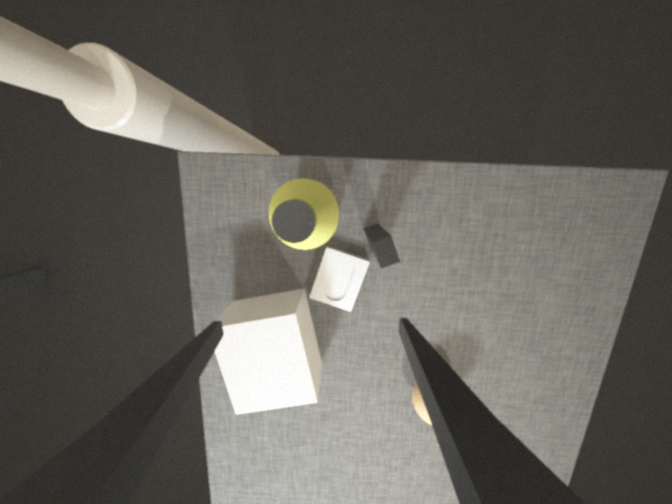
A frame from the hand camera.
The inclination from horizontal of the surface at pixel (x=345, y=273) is 1°.
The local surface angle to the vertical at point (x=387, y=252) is 90°.
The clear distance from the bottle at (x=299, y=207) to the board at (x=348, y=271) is 2.3 centimetres.
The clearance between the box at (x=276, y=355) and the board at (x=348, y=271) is 0.6 centimetres.
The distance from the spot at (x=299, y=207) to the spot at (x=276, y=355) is 20.6 centimetres.
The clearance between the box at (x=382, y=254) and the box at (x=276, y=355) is 10.8 centimetres.
